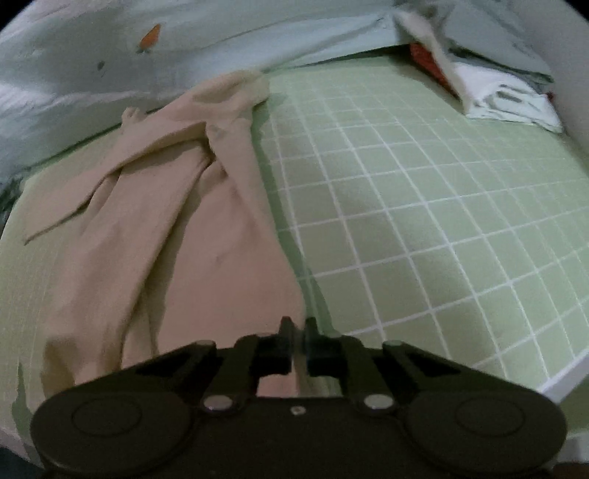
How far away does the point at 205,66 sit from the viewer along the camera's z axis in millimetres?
399

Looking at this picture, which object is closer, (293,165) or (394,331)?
(394,331)

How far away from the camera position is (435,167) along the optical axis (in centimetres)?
24.8

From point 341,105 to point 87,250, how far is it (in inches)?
13.82

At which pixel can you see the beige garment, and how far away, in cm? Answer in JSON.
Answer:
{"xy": [191, 228], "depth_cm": 22.6}

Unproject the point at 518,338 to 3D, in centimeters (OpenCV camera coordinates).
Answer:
(15.5, 5.9, 14.5)

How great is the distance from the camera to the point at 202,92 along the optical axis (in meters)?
0.290

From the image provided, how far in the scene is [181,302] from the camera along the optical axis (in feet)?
0.608

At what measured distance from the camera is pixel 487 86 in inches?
10.37

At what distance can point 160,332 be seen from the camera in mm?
172

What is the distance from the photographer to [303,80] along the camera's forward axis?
41.1 centimetres

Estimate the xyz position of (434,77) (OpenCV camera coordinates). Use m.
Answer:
(0.246, -0.333, 0.388)

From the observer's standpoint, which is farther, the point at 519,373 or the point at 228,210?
the point at 228,210

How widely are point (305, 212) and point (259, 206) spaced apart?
39 millimetres

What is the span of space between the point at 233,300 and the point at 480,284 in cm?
18.1

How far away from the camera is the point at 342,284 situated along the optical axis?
0.186m

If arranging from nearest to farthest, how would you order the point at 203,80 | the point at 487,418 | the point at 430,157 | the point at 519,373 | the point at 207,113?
the point at 487,418 → the point at 519,373 → the point at 430,157 → the point at 207,113 → the point at 203,80

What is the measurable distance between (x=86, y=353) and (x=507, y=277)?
1.055ft
